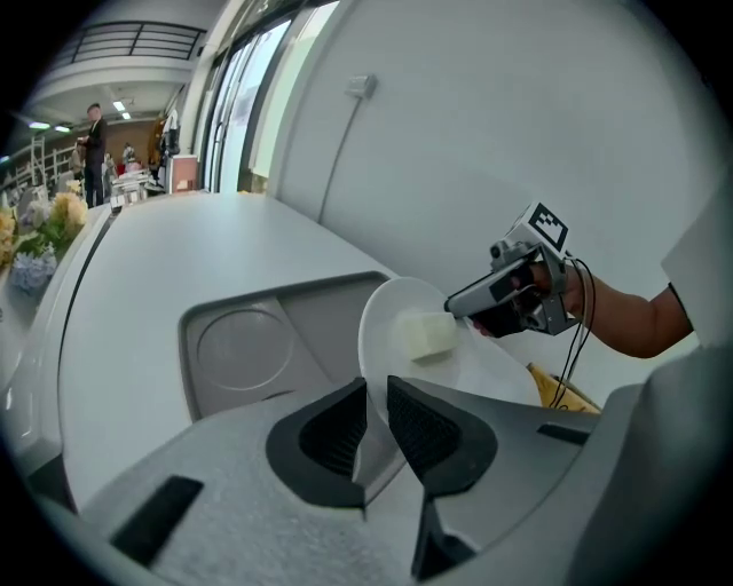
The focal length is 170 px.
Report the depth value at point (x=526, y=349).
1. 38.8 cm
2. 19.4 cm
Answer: 1
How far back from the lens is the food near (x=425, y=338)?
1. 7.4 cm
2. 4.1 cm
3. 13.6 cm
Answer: 3
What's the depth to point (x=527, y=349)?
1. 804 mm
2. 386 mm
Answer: 2
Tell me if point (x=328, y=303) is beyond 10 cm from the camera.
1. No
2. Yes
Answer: 2
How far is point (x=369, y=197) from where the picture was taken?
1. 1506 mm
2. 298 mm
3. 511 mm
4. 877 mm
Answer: 3
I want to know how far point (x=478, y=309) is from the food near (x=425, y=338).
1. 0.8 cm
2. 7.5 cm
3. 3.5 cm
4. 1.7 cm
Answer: 2
